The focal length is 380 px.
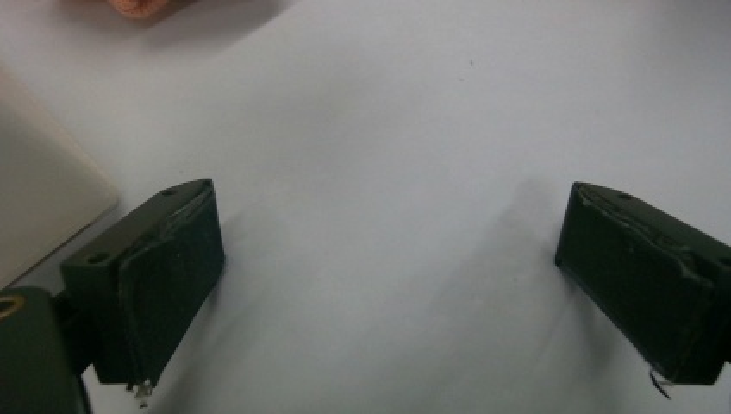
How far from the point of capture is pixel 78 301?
0.06m

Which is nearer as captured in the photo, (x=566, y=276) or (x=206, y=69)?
(x=566, y=276)

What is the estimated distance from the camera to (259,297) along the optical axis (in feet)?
0.31

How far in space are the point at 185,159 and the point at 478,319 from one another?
0.308ft

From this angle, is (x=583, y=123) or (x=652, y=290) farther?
(x=583, y=123)

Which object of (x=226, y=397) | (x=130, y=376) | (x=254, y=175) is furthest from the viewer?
(x=254, y=175)

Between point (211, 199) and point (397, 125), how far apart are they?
0.06 metres

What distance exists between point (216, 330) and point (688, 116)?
161mm

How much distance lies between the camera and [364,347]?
0.09m

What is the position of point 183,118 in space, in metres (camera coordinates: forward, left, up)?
(0.117, 0.057, 0.028)

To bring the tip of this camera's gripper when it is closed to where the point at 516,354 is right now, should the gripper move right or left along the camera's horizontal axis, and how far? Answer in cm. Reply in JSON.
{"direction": "right", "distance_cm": 2.7}

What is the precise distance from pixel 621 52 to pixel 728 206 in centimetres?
6.3

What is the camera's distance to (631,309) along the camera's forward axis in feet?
0.23

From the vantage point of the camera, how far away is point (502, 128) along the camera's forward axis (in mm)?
120

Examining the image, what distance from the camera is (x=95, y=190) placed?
95 mm

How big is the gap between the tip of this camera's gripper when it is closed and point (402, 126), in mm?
28

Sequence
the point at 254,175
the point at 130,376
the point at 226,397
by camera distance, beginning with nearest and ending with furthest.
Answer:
the point at 130,376
the point at 226,397
the point at 254,175

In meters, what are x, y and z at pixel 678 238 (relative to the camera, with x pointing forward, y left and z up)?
(0.064, -0.054, -0.005)

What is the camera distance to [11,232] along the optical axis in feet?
0.28

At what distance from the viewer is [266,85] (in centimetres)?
12.3

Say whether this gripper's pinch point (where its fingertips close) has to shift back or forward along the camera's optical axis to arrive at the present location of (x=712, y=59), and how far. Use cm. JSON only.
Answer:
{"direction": "forward", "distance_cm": 2.4}

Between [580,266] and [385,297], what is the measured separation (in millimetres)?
46

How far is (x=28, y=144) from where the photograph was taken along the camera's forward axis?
0.246ft

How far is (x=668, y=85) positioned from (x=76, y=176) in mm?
183

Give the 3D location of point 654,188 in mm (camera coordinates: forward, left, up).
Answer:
(112, -87, 6)

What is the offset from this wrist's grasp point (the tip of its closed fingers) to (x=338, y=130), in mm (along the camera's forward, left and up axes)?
(5, 18, 26)
